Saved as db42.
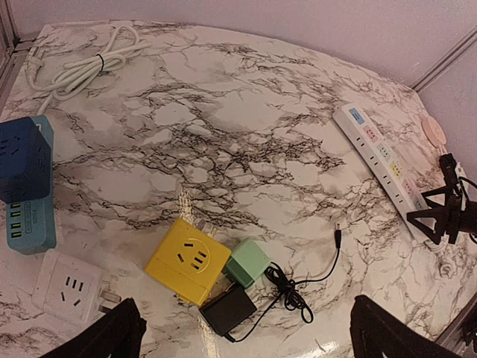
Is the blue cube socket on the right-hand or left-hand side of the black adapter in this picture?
Left
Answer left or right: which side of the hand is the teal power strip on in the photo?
Left
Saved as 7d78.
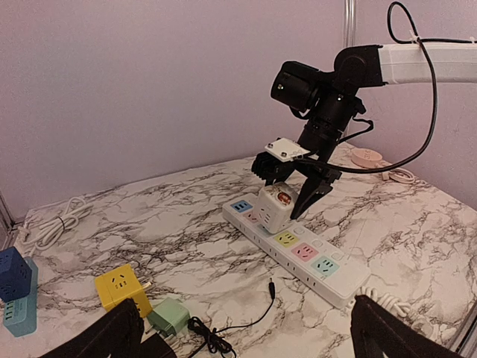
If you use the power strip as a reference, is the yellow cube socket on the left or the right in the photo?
Left
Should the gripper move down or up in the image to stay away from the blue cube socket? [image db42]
Down
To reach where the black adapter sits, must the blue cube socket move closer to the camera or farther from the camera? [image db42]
Farther
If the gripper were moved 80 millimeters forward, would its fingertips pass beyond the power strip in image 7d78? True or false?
False
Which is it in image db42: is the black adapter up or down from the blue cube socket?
Down
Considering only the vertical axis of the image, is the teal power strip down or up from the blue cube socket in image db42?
Down
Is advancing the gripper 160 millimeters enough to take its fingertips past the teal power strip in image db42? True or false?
True
